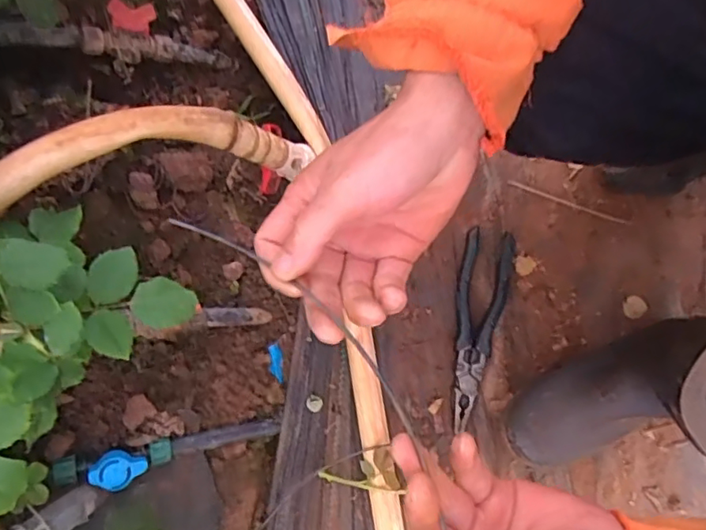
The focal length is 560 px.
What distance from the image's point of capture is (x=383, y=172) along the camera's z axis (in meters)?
0.268

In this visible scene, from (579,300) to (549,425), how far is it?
0.511 feet

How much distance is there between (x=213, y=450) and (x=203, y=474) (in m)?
0.025

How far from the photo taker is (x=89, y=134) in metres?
0.402

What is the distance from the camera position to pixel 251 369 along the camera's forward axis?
1.875ft

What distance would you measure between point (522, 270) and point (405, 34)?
0.425 metres

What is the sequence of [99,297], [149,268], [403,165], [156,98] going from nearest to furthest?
1. [403,165]
2. [99,297]
3. [149,268]
4. [156,98]

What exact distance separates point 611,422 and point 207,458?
40.3 centimetres

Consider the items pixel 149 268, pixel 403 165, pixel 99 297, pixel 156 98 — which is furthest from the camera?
pixel 156 98

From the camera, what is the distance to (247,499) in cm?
57.8

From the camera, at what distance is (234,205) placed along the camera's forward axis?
59.4 centimetres

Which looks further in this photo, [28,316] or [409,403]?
[409,403]

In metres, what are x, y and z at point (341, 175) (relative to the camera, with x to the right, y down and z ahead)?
(-0.006, -0.043, 0.269)

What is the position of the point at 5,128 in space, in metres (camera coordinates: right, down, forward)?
(-0.314, -0.123, 0.498)

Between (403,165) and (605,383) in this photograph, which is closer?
(403,165)

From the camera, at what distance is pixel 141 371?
52.6 cm

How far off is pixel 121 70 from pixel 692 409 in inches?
22.61

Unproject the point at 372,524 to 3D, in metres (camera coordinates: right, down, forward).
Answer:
(0.020, 0.269, 0.586)

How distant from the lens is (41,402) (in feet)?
1.040

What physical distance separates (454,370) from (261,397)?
210 millimetres

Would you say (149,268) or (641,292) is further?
(641,292)

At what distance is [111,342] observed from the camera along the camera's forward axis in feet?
1.164

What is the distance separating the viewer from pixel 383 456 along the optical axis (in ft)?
1.872
